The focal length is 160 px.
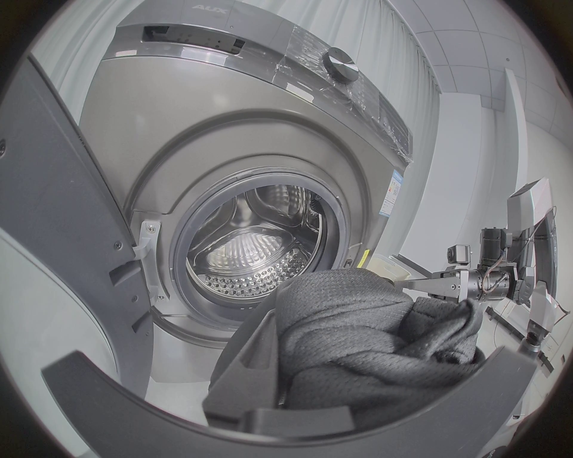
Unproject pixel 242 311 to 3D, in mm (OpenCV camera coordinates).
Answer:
(-99, 191, 322)

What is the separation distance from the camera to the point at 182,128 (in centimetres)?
12.7

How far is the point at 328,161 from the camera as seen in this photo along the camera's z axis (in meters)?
0.23

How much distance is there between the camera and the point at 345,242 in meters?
0.32

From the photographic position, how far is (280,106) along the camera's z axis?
6.28 inches

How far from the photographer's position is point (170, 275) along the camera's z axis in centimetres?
18.3

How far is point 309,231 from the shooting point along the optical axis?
582 millimetres

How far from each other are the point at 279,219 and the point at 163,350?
50.9 centimetres

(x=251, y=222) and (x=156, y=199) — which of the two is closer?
(x=156, y=199)

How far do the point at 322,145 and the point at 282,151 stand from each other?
6.5 cm

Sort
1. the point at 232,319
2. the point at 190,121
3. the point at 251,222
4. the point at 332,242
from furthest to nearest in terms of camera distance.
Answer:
1. the point at 251,222
2. the point at 332,242
3. the point at 232,319
4. the point at 190,121

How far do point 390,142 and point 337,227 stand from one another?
0.698 feet

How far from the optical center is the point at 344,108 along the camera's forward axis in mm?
190

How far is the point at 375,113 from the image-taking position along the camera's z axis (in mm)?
215

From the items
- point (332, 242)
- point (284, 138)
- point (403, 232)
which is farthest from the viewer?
point (403, 232)

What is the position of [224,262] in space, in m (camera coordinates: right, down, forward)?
(-0.220, 0.124, 0.528)

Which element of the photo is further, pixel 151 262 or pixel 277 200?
pixel 277 200

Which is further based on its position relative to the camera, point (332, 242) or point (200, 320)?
point (332, 242)

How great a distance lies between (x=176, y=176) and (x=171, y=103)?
0.08 m

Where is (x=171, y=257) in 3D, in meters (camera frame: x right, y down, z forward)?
(-0.152, 0.038, 0.176)

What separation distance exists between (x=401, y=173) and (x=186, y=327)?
0.58 m

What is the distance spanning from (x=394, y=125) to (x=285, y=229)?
47.5 cm

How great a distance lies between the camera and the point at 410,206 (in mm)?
1630
